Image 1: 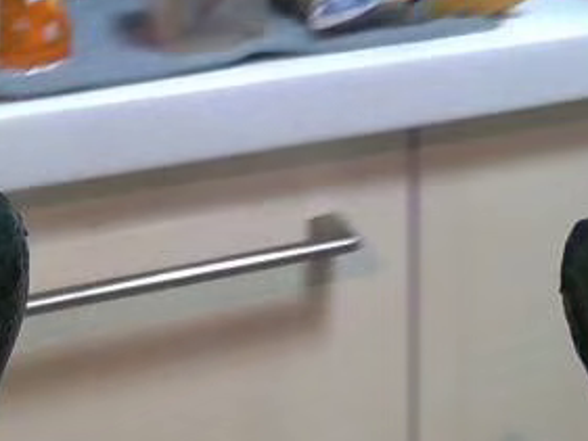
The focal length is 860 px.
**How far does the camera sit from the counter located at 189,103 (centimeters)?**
40.3 cm

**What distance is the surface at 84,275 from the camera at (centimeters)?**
43.0 cm

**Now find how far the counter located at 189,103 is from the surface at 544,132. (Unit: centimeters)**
20.2 cm

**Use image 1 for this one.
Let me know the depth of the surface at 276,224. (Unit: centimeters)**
45.2 cm

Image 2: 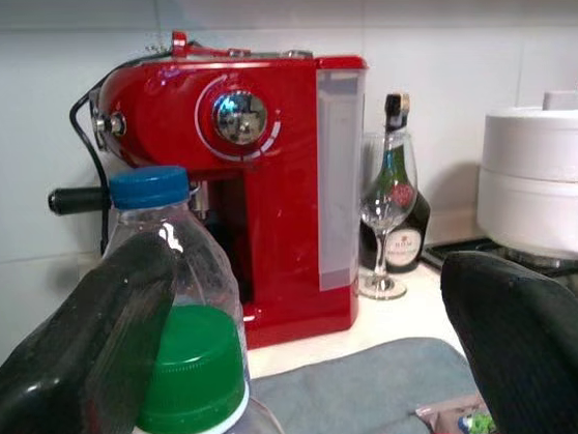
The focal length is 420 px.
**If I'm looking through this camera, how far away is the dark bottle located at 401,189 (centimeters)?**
55.5 cm

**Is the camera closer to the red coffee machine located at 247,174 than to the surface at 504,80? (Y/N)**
Y

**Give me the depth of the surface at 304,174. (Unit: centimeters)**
40.0 cm

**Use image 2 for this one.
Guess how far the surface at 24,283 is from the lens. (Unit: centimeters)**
55.7 cm

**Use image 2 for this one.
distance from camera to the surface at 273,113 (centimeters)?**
37.3 cm

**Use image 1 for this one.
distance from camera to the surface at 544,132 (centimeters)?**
47.7 cm

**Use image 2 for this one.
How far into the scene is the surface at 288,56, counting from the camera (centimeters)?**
38.9 cm

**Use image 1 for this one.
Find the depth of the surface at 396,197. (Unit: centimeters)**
46.8 cm

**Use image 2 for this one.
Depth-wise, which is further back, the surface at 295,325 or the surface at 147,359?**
The surface at 295,325

